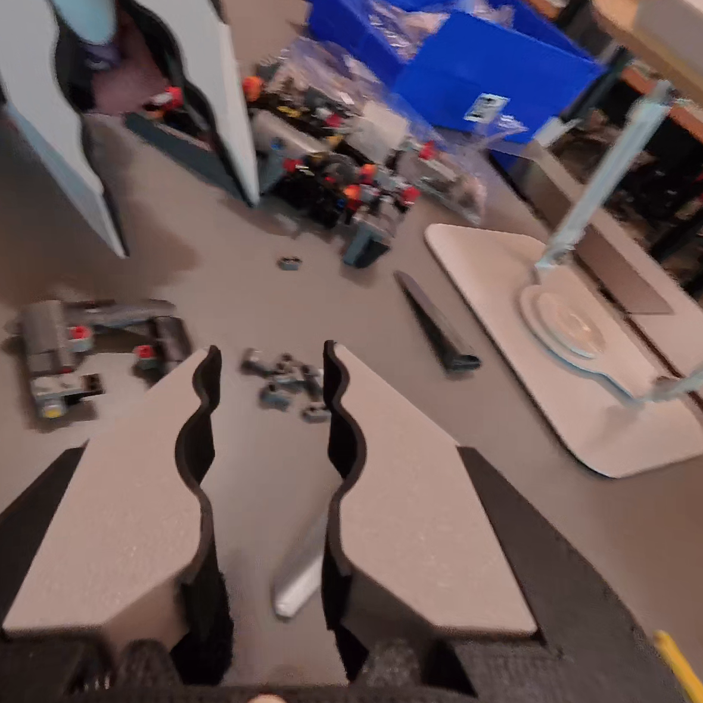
Let me know the depth of the spot at (324, 251). Tell me briefly.

Close to 12.7 in.

Let me know the depth of the spot at (193, 247). Tell me briefly.

Close to 10.4 in.

Let me know the depth of the spot at (165, 606). Tell me briefly.

Close to 2.4 in.

